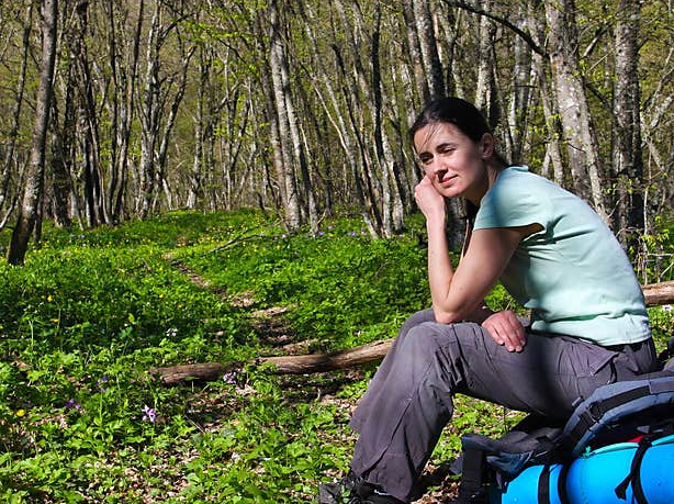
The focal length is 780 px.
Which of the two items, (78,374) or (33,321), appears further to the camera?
(33,321)

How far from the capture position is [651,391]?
9.63 feet

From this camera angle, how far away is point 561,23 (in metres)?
7.18

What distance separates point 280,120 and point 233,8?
9.75 metres

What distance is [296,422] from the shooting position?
4907mm

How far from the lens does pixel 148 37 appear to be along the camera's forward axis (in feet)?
102

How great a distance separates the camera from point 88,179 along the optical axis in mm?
23892

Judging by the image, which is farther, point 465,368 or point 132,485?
point 132,485

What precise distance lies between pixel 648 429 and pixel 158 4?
26.9 metres

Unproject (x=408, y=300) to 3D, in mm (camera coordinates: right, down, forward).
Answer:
(758, 511, 8230)

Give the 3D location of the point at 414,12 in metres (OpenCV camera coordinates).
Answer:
(1.00, -3.10, 10.32)

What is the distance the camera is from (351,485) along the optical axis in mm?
3308

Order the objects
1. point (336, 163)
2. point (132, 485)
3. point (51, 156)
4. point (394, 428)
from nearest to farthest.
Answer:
point (394, 428), point (132, 485), point (51, 156), point (336, 163)

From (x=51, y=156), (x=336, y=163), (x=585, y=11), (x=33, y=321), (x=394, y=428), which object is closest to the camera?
(x=394, y=428)

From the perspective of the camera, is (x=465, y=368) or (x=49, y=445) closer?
(x=465, y=368)

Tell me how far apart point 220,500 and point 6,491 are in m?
1.06

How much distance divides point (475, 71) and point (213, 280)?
22.7 feet

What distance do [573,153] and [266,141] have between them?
2710cm

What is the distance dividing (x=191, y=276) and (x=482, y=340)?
9.51 meters

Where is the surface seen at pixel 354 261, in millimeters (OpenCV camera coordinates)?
(230, 137, 10614)

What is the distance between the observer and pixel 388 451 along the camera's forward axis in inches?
125

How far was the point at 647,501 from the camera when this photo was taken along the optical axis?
2833mm

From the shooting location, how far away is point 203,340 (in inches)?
241
